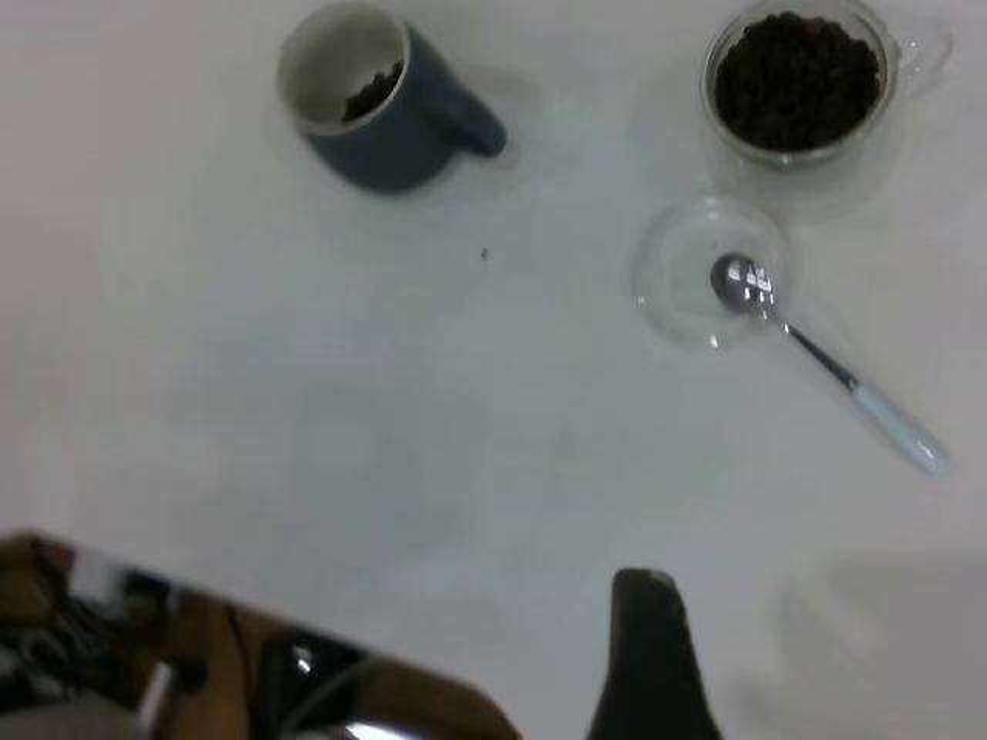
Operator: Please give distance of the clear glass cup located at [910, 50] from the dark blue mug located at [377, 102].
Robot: 0.288 meters
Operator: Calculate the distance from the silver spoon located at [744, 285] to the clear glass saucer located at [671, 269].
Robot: 0.040 meters
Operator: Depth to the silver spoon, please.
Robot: 0.504 meters
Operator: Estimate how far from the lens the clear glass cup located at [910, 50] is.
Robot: 0.502 meters
